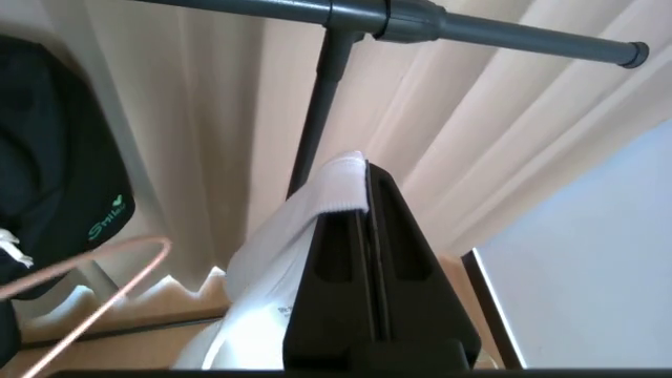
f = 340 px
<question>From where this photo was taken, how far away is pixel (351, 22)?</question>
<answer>Roughly 0.236 m.</answer>
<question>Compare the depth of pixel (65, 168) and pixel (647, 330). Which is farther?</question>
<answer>Pixel (647, 330).</answer>
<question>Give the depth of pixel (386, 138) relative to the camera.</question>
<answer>Roughly 0.759 m.</answer>
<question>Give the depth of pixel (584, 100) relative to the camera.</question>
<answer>Roughly 0.770 m.</answer>
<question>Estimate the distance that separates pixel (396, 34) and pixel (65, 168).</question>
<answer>Roughly 0.475 m.</answer>
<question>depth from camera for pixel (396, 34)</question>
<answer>Roughly 0.249 m.</answer>
